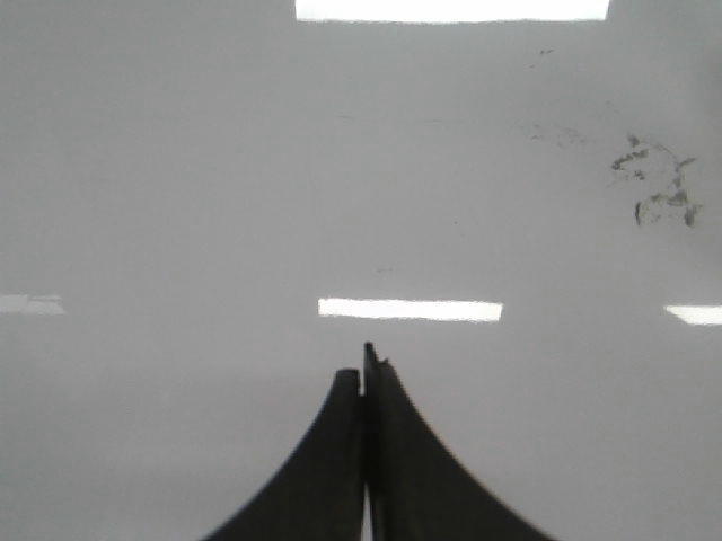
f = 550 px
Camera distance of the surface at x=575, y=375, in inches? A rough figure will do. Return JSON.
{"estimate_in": 13}
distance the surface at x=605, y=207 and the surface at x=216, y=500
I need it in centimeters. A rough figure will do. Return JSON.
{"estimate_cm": 29}
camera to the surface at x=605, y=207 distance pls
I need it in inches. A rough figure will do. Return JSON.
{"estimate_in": 13}
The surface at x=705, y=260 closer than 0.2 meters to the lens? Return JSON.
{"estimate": false}
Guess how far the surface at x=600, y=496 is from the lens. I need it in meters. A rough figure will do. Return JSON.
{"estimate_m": 0.32}
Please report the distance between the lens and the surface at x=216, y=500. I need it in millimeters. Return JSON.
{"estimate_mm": 323}
